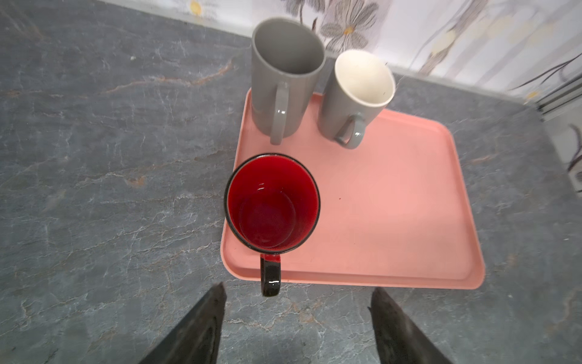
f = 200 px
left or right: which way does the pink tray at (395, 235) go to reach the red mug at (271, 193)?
Left.
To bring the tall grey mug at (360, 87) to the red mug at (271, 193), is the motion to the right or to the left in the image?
Left.
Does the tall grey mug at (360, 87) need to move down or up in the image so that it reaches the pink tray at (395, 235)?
Down.
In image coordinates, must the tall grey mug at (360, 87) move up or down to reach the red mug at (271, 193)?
Down.
